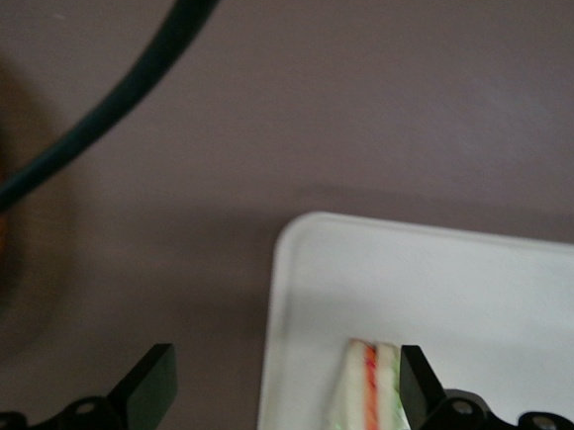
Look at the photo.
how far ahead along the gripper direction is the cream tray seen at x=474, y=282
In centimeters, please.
10.9 centimeters.

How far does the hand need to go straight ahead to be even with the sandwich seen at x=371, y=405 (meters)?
0.100 meters.

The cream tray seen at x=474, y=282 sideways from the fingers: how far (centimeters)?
Right 12.3 centimeters.

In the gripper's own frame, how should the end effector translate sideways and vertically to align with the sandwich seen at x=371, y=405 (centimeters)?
Right 5.1 centimeters; down 9.6 centimeters.

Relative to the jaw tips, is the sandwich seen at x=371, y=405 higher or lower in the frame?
Lower.

